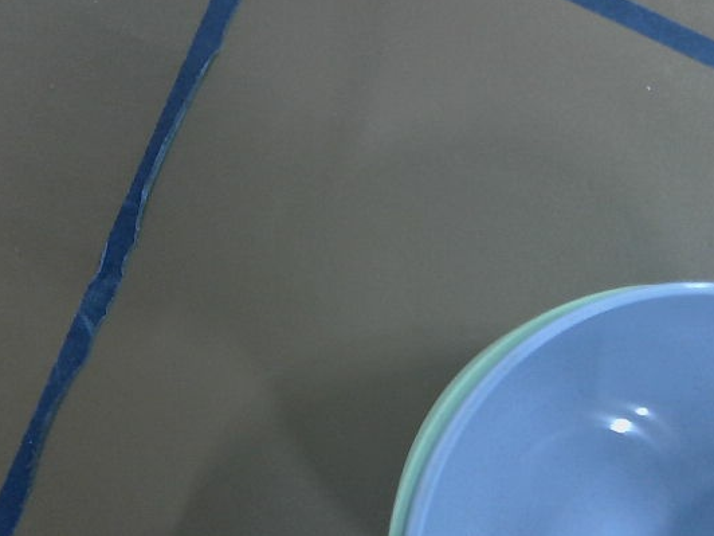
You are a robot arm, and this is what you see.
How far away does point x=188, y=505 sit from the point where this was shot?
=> 22.0 cm.
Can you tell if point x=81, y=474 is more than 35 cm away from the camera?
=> Nope.
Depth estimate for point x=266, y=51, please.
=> 21.9 cm.
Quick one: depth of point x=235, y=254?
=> 22.0 cm.
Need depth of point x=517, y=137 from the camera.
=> 22.7 cm.
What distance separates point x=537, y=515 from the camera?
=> 20.3 cm.
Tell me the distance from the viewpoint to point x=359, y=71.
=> 22.2 cm.
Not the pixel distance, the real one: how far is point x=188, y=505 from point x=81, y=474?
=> 3.8 cm.
